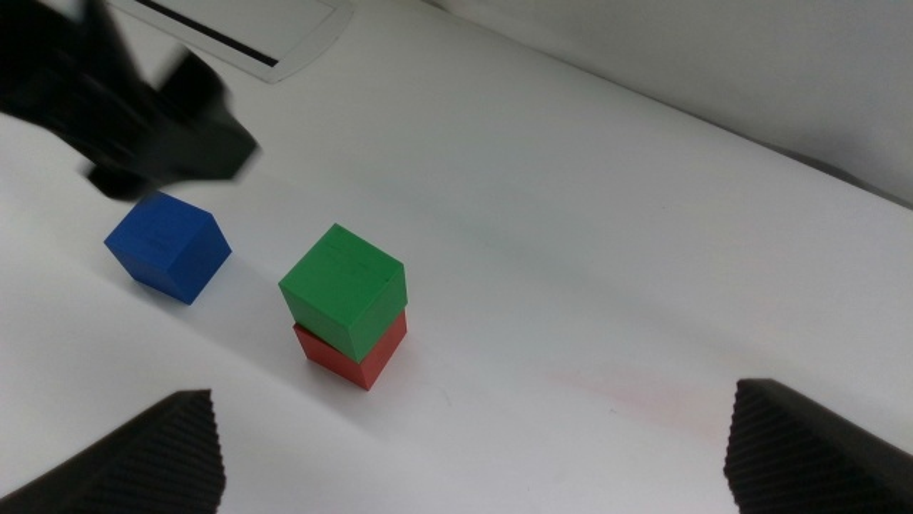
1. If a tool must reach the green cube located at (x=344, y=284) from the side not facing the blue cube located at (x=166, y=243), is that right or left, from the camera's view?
right
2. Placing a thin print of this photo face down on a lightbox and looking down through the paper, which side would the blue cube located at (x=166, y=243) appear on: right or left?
right
